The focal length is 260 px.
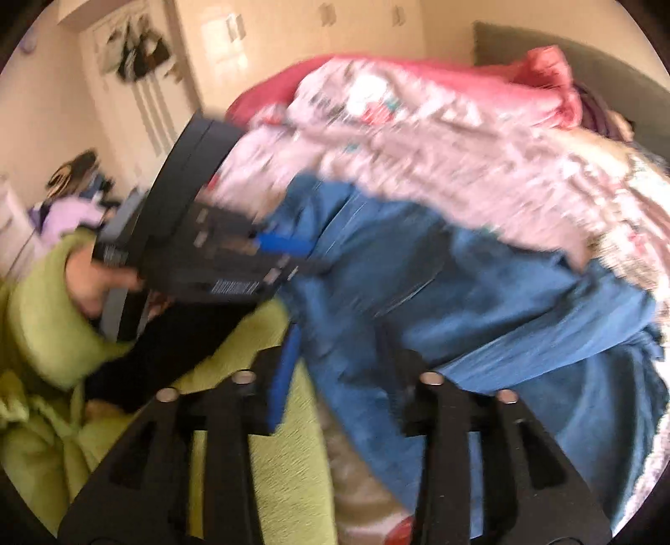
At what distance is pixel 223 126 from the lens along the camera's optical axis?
11.0cm

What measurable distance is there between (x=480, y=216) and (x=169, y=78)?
265.7cm

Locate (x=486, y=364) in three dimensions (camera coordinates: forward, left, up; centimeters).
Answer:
(13.2, -9.4, -6.0)

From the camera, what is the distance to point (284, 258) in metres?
0.19

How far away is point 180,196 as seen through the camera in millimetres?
121

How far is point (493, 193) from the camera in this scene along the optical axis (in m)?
0.28

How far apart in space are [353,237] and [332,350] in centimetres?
10.6

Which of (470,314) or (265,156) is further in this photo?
(265,156)

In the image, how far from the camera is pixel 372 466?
12.3 cm

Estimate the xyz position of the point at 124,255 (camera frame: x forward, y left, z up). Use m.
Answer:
(0.121, 0.130, 0.007)

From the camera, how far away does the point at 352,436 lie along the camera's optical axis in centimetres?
13.6

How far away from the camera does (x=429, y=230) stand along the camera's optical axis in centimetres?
21.6

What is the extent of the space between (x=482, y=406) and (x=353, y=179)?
0.32m

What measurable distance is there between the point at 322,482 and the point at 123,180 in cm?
296.7

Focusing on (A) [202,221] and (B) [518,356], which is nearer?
(B) [518,356]

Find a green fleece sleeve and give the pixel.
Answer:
[45, 310]

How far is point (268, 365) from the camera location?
0.09 m

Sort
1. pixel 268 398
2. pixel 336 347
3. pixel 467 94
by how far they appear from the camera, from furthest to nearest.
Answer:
pixel 467 94 > pixel 336 347 > pixel 268 398
